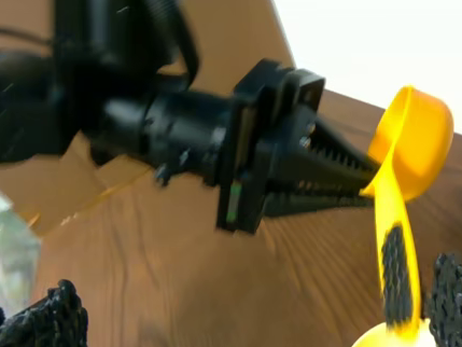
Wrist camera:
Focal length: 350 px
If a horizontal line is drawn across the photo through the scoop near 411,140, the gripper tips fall below it.
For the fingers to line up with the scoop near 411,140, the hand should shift 8.0 cm to the right.
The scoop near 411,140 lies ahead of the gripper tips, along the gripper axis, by 8.9 cm.
